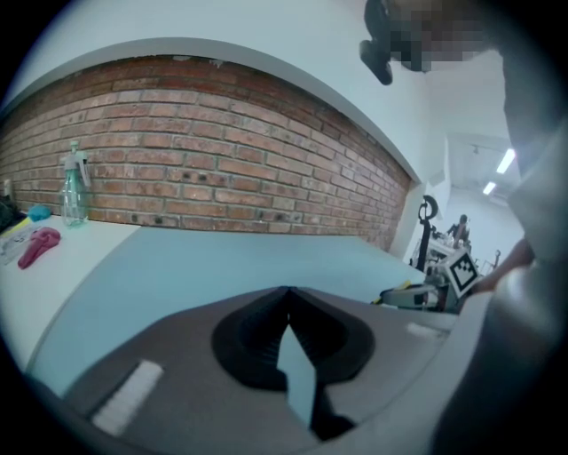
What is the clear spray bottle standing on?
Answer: The white table surface
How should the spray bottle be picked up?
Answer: Grip its body gently, keeping it upright
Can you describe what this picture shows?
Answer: A wide-angle view over a light blue and white tabletop by a brick wall, with dark gripper jaws in front, a spray bottle and cloth on the left, and a person on the right.
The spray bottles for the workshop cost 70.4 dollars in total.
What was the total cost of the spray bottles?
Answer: 70.4 dollars
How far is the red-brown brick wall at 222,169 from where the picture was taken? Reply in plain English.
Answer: Looks like 17.5 in.
